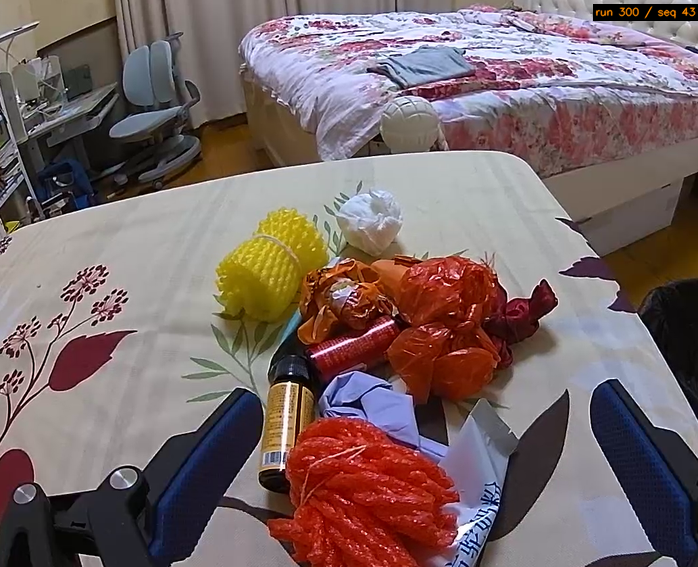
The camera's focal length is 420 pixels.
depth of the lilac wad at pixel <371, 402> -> 7.5 inches.
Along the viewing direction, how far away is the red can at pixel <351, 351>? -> 8.4 inches.
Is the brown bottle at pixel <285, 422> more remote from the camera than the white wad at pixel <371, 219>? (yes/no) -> No.
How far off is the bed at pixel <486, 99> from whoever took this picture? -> 27.0 inches.
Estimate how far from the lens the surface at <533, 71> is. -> 30.3 inches.
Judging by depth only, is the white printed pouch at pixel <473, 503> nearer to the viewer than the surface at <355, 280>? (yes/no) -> Yes.
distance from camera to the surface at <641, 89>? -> 32.3 inches.
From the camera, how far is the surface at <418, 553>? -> 4.7 inches.
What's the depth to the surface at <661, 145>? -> 36.9 inches.
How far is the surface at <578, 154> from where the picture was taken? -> 32.4 inches.
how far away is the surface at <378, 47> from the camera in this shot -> 41.6 inches.
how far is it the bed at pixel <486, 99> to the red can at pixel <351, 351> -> 25.7 inches.
